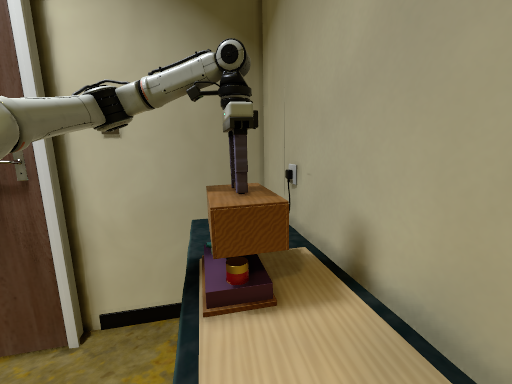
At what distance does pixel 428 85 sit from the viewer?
1.354 feet

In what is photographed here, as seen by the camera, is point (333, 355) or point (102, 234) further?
point (102, 234)

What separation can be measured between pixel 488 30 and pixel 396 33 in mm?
178

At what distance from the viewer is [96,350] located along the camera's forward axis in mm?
1309

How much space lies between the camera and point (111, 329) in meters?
1.461

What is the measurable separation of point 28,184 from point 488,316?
1663mm

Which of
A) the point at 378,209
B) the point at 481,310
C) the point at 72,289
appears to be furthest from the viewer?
the point at 72,289

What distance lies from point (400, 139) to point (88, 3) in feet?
5.083

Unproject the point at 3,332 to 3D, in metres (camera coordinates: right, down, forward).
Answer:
(-1.308, 0.728, 1.251)

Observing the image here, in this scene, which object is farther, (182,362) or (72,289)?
(72,289)

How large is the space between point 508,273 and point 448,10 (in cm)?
39.3

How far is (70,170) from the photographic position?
128.8 cm

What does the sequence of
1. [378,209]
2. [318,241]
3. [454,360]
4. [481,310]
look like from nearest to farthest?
1. [481,310]
2. [454,360]
3. [378,209]
4. [318,241]

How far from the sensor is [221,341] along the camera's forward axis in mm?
386

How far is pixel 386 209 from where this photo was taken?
1.718ft

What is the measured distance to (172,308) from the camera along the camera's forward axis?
60.26 inches

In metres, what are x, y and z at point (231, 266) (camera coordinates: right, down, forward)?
(-0.047, 0.142, 0.459)

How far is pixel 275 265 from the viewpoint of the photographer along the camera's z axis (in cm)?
63.3

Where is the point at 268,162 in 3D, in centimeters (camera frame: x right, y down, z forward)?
(7.3, -17.3, 141.8)

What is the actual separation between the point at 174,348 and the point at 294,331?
3.968ft

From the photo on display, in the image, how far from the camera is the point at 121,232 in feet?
4.585

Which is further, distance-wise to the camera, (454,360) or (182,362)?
(454,360)

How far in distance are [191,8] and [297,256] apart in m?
1.386
